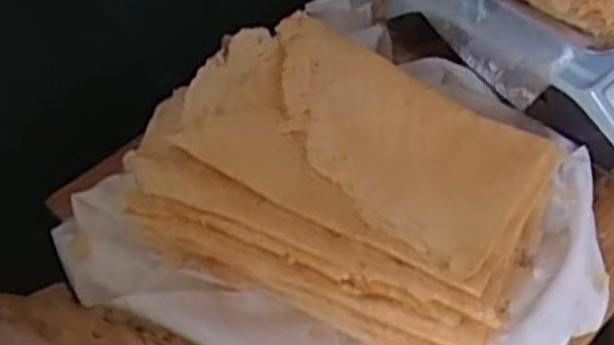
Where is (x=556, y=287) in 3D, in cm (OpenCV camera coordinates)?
(19.1, 8.8, 58.5)

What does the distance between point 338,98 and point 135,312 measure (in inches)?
9.52

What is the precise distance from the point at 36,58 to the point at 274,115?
25.6 centimetres

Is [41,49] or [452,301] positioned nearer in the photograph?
[452,301]

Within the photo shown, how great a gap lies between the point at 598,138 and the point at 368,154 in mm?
220

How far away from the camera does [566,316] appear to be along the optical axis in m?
0.57

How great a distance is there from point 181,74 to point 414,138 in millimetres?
365

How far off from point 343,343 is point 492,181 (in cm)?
17.8

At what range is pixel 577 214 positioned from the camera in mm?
629

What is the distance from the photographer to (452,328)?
21.60 inches

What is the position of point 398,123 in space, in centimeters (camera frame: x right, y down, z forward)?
(7.8, -4.2, 66.0)

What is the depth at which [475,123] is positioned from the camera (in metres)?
0.68

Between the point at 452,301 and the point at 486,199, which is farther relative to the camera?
the point at 486,199

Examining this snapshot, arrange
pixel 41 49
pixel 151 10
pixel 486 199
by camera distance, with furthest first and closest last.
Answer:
pixel 151 10 → pixel 41 49 → pixel 486 199

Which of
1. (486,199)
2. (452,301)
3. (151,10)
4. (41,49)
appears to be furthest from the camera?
(151,10)

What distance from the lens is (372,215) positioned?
1.944 feet

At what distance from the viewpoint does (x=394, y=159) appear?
0.64m

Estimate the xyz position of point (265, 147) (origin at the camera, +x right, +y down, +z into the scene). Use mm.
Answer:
(-33, -20, 630)

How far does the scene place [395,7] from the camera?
820 millimetres

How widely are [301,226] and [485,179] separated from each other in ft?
0.52

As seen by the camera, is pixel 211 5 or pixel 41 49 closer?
pixel 41 49

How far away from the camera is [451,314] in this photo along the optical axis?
0.55 meters

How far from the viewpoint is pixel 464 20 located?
2.281 feet
